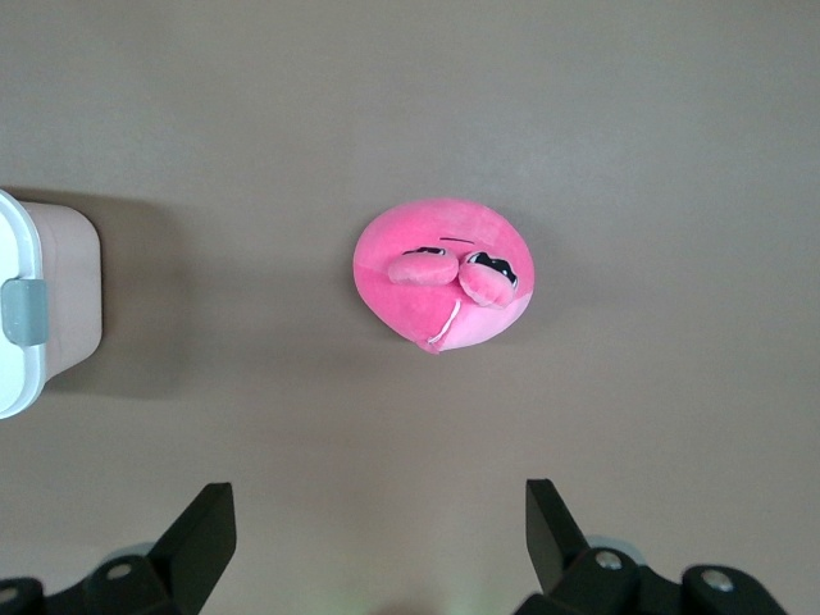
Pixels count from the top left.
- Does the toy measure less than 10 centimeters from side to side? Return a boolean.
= False
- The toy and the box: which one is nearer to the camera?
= toy
